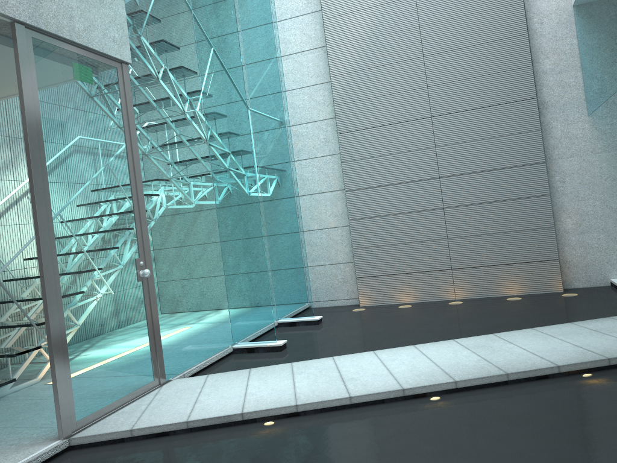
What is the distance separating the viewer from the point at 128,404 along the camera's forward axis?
3.00 metres

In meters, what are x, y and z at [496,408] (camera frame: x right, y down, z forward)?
(0.85, 0.89, 2.43)

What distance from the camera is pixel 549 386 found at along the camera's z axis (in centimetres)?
262

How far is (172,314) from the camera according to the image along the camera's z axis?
355 centimetres

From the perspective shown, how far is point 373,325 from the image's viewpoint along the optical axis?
4614 mm

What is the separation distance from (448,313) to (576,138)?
2.15 m

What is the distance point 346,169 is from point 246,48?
1.60 m

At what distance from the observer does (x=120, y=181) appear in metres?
3.23

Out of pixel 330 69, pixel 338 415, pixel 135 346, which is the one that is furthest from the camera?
pixel 330 69

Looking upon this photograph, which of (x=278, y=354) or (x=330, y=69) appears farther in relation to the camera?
(x=330, y=69)

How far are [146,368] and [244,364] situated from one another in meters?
0.82

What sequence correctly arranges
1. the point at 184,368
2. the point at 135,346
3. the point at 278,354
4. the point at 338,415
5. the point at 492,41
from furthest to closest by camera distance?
the point at 492,41 > the point at 278,354 > the point at 184,368 > the point at 135,346 > the point at 338,415

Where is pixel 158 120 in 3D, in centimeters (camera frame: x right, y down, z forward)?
(-104, -64, 368)

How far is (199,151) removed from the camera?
13.6 feet

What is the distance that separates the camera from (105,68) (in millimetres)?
3227

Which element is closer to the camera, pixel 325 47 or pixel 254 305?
pixel 254 305

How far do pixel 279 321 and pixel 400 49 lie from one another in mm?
3005

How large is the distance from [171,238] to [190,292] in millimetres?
420

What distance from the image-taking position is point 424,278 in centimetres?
546

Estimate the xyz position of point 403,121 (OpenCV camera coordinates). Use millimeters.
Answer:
(977, -942, 5499)

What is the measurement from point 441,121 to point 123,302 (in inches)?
143

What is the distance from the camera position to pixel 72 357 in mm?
2691

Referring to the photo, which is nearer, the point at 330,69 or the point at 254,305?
the point at 254,305
